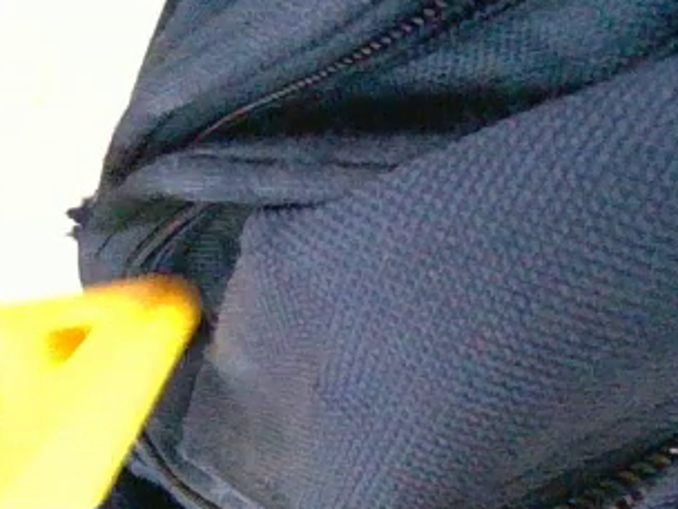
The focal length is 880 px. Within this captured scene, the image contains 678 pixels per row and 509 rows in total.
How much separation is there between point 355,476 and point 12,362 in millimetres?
41

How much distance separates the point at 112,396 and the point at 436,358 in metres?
0.041

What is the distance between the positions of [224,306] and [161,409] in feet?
0.077

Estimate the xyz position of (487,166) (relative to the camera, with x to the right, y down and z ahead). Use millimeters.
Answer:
(13, -8, 79)

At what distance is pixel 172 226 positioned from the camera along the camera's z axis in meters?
0.107

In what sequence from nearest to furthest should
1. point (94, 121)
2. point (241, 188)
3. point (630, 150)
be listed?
point (630, 150) < point (241, 188) < point (94, 121)

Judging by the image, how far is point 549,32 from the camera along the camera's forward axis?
82 mm

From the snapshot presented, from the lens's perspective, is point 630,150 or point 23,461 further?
point 23,461

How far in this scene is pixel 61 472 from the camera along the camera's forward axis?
0.332 ft

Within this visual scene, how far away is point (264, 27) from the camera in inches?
3.72

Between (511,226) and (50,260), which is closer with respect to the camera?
(511,226)

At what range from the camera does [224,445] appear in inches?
4.19

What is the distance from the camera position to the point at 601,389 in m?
0.079

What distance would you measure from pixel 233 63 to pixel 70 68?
427 mm

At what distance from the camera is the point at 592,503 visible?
3.34 inches

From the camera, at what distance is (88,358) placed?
4.01 inches

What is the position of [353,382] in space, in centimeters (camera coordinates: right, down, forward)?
(0.1, 1.3, 8.9)

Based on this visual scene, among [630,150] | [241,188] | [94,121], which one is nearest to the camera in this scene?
[630,150]

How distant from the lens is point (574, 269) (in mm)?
76

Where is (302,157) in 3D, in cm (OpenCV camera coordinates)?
(-0.4, -1.0, 9.2)

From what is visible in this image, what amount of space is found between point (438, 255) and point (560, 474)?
0.084 ft

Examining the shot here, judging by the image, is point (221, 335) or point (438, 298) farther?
point (221, 335)

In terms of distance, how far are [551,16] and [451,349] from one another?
3.1 centimetres
